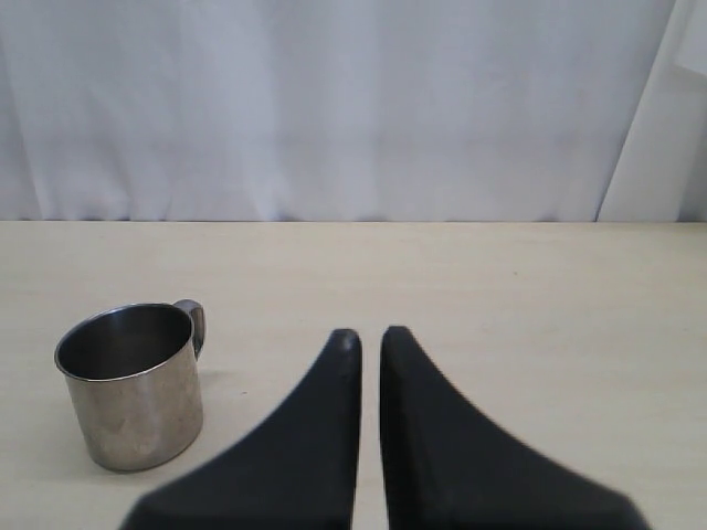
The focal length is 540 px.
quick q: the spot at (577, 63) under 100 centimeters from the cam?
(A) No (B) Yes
(B)
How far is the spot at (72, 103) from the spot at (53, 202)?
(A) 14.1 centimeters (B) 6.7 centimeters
(A)
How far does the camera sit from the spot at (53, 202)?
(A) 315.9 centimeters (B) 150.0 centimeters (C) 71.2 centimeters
(C)
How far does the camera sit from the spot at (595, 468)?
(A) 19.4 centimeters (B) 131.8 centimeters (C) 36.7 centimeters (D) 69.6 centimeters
(C)
